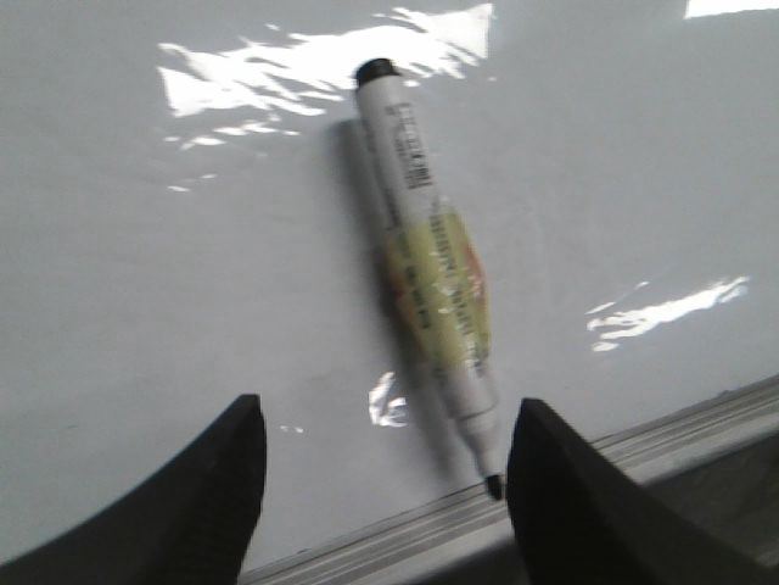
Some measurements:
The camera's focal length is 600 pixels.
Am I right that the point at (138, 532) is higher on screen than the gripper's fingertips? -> no
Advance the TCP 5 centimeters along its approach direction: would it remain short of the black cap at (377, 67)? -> yes
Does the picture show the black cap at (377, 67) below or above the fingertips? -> above
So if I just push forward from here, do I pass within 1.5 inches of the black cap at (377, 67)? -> no
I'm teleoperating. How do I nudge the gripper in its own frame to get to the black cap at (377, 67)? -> left: 0.2 centimeters, up: 6.5 centimeters and forward: 8.6 centimeters
